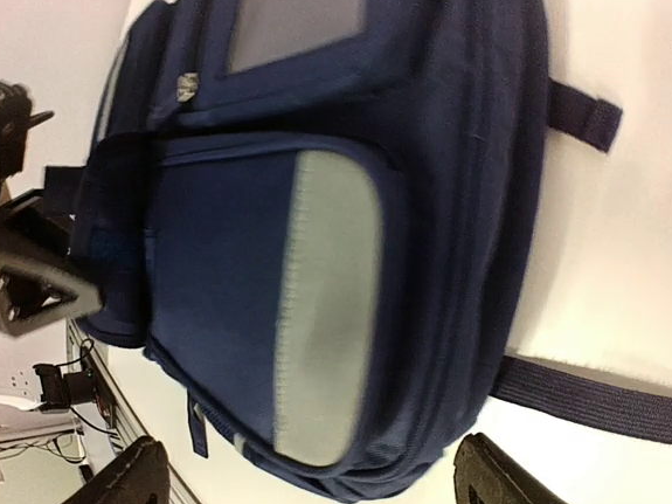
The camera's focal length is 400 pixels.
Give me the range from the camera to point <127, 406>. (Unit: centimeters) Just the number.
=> 57
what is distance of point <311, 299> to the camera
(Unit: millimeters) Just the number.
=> 149
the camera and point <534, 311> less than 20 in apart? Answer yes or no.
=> Yes.
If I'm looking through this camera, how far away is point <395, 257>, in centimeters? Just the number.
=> 13
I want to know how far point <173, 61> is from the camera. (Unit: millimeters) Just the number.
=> 205
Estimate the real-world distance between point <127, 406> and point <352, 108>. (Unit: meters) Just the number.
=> 0.63
